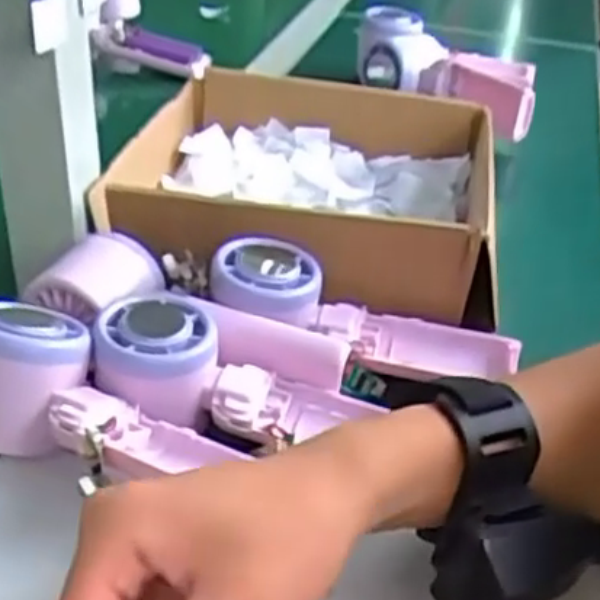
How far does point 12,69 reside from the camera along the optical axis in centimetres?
45.5

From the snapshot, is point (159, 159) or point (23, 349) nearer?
point (23, 349)

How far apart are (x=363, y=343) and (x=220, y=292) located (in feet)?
0.26

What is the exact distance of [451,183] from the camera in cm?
63.1

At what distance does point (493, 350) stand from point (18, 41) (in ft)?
0.91

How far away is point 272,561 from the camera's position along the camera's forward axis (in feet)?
0.82

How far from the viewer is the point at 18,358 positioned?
375 millimetres

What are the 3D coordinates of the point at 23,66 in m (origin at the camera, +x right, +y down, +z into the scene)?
(-0.130, -0.107, 0.449)

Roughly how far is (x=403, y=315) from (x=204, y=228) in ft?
0.38

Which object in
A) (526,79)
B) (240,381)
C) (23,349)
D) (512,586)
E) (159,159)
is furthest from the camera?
(526,79)

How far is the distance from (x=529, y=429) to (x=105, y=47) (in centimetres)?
66.2

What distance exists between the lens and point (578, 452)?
1.162 ft

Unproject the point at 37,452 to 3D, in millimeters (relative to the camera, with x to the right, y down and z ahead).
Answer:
(-115, 67, 388)

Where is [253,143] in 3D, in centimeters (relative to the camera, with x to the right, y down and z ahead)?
(-3.2, -10.5, 65.4)

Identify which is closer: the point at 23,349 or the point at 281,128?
the point at 23,349

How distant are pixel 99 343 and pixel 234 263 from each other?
0.09m

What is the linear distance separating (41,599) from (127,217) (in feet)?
0.74

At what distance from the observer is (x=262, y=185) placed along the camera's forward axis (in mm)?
615

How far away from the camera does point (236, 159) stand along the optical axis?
25.03 inches

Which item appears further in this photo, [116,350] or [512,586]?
[116,350]

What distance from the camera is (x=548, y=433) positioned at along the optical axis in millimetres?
356

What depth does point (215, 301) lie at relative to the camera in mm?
448

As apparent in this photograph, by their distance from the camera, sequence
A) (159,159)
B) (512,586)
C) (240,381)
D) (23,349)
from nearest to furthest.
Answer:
(512,586), (23,349), (240,381), (159,159)
